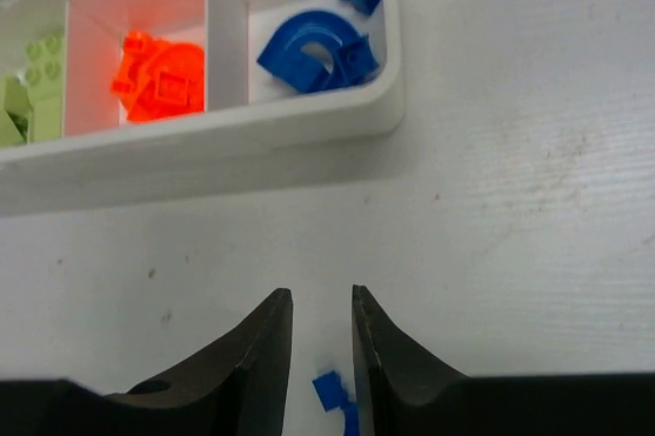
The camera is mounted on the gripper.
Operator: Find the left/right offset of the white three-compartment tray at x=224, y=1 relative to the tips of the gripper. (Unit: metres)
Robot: 0.049 to the left
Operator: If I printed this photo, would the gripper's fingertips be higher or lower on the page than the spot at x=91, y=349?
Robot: higher
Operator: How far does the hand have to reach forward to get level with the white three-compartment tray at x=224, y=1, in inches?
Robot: 5.9
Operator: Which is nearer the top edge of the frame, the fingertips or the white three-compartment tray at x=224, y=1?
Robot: the white three-compartment tray at x=224, y=1
